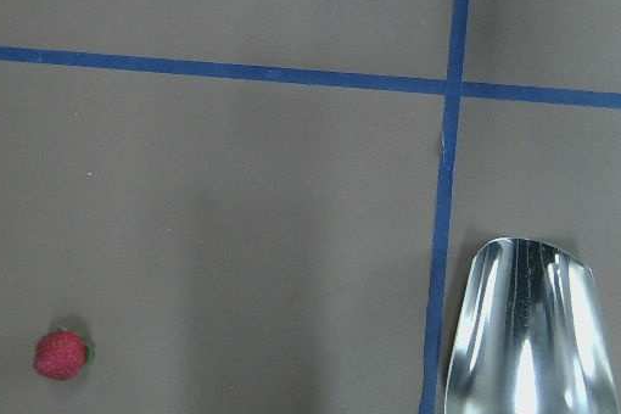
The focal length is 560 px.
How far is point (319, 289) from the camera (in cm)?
37.2
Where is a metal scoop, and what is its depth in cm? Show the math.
Position in the image: (529, 381)
Edges: (454, 340), (604, 340)
Size in the image = 604 - 454 = 150 px
Real size ≈ 9.0 cm
Depth = focal length × real size / size in the image = 560 × 9.0 / 150 = 33.6 cm
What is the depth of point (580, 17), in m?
0.370
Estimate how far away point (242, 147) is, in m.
0.383
